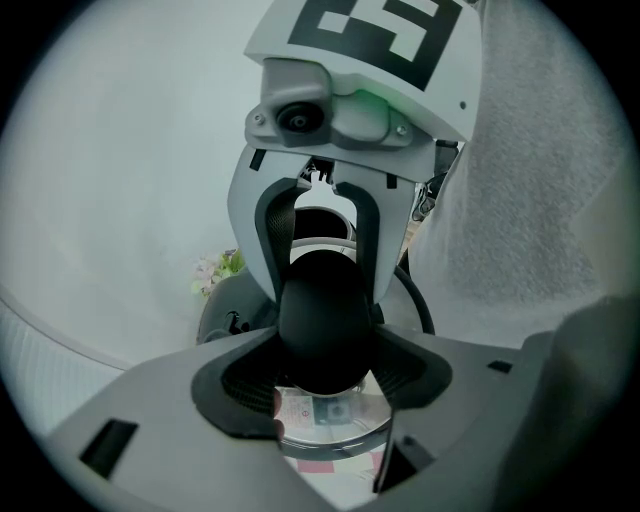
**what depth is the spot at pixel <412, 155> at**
8.1 cm

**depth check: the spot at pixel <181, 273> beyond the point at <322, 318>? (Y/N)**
Y

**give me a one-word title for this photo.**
gripper

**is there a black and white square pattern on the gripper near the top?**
yes, there's a black and white marker pattern up there.

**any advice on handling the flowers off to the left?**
gently, avoid crushing the petals

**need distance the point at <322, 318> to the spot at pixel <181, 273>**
70.7 cm

